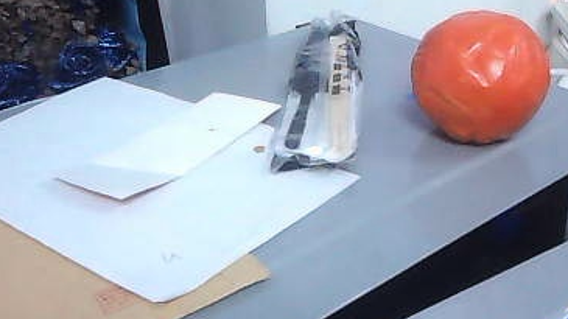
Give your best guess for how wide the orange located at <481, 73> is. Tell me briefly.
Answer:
The estimated width of the orange located at <481, 73> is 7.5 cm.
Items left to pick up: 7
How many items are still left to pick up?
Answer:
7 items
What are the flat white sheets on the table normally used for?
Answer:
Writing or printing on
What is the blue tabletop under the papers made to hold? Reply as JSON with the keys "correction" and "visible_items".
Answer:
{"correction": "The tabletop is grey, not blue", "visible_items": ["white papers", "brown paper or envelope", "clear plastic packet", "round orange object"]}
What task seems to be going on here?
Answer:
It may be sorting or picking up items on a table, but no action is clearly visible.
